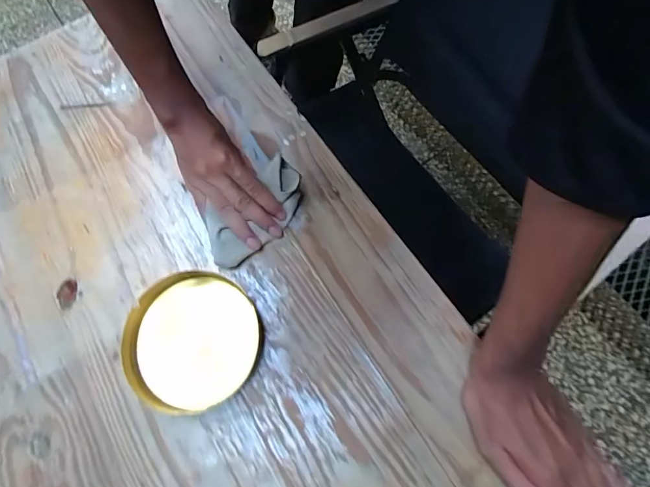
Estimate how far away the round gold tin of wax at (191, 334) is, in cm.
43.1
